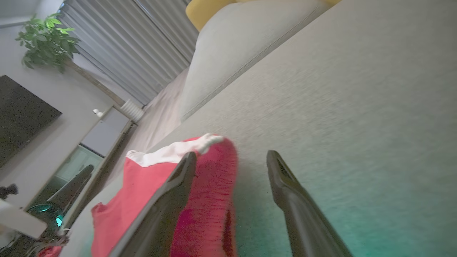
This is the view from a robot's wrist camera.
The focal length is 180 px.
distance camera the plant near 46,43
88.2 inches

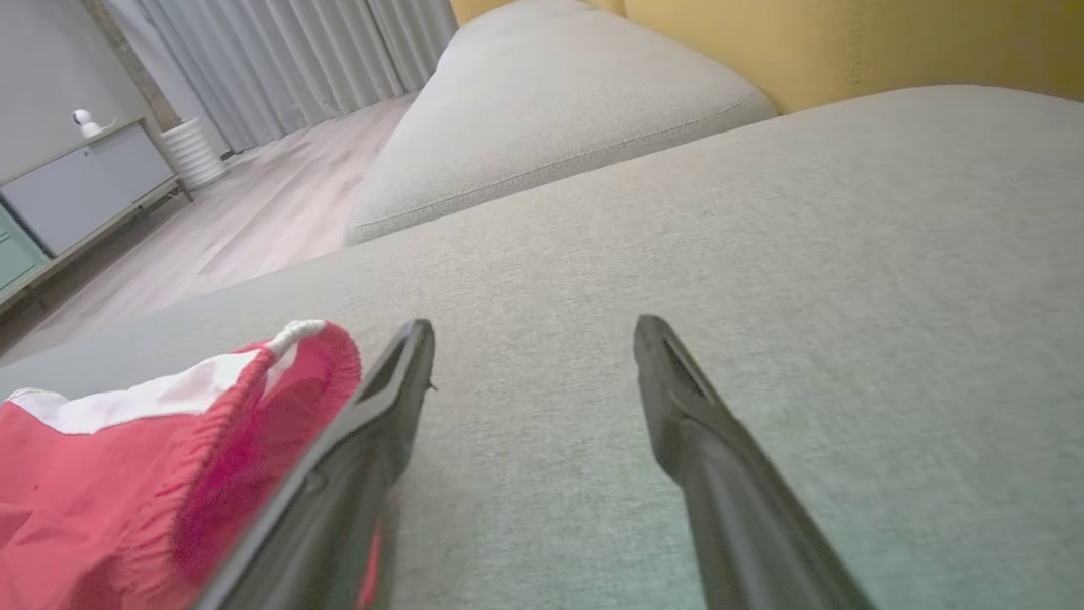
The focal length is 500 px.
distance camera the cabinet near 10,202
71.7 inches

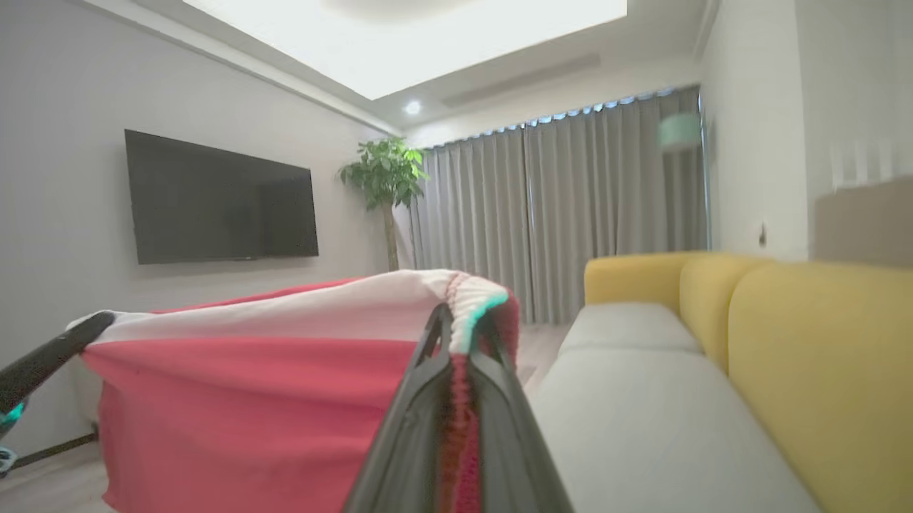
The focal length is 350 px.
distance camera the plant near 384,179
128.5 inches

